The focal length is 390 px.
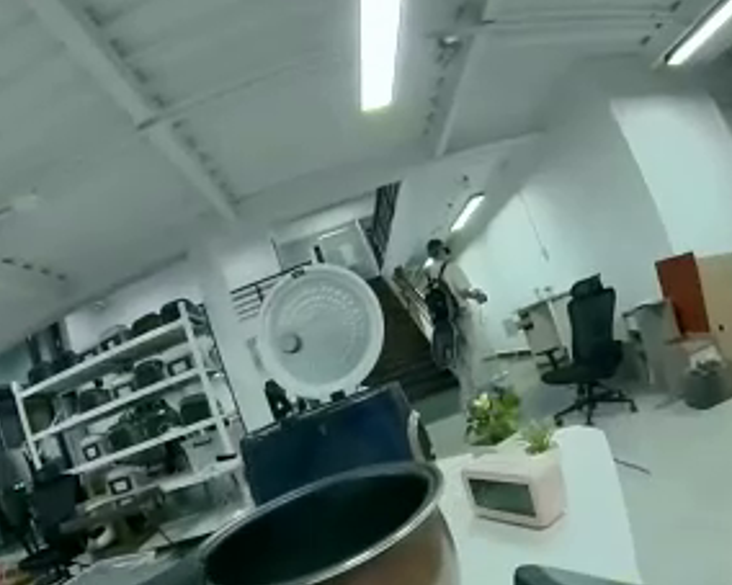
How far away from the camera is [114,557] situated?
213.4 cm

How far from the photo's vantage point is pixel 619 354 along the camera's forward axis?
2750 millimetres

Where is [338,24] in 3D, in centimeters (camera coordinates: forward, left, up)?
(215.5, 14.7, 158.4)

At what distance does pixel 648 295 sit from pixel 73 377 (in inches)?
209.32

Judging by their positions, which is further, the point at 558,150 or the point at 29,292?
the point at 558,150

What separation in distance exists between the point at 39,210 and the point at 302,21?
7.329 feet

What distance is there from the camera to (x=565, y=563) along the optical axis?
0.959ft

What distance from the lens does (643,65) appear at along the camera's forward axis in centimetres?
301.2

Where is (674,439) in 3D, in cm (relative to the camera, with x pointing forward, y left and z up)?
(181.3, -180.7, -76.6)

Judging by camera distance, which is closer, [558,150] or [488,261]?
[558,150]

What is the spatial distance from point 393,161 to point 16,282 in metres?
3.624

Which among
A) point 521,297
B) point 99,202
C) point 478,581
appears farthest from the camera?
point 521,297

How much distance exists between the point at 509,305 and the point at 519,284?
29.0 centimetres

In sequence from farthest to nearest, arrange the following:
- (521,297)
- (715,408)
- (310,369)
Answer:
(521,297) > (715,408) > (310,369)

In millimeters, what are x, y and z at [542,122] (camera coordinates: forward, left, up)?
(3824, -1791, 1799)

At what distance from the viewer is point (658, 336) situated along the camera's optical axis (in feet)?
8.702

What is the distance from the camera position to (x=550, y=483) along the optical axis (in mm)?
383

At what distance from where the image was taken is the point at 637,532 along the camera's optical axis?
3.907 ft

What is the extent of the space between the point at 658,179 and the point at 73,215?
15.327 ft

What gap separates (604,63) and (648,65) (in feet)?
1.597

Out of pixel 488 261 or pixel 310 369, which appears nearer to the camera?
pixel 310 369

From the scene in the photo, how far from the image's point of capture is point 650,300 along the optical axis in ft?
10.068

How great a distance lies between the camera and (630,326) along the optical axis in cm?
291.1
